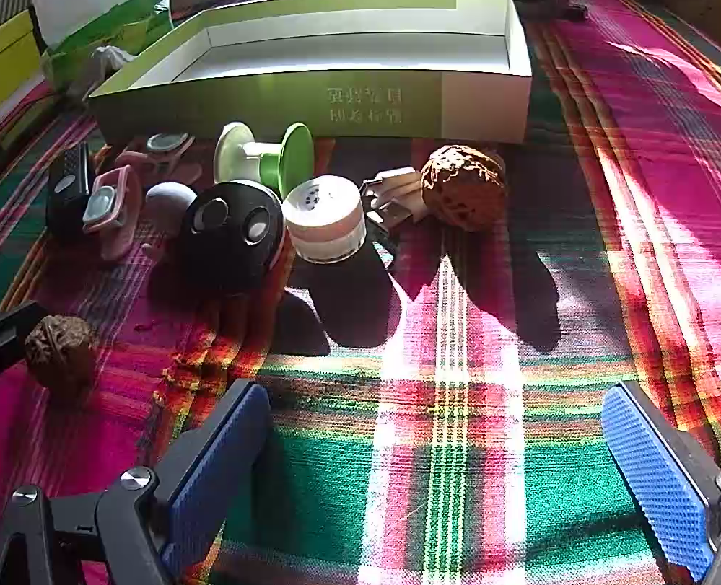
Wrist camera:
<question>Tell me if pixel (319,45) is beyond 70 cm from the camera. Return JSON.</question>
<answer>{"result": false}</answer>
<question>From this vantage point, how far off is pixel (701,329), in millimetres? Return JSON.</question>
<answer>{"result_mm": 113}</answer>
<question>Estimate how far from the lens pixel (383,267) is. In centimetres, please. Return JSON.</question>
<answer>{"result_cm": 14.9}</answer>
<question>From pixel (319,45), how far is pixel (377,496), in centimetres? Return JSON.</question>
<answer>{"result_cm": 28.6}</answer>
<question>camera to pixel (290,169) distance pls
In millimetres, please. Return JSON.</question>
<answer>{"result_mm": 155}</answer>
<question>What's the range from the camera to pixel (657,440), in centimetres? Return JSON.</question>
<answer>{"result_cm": 7.3}</answer>
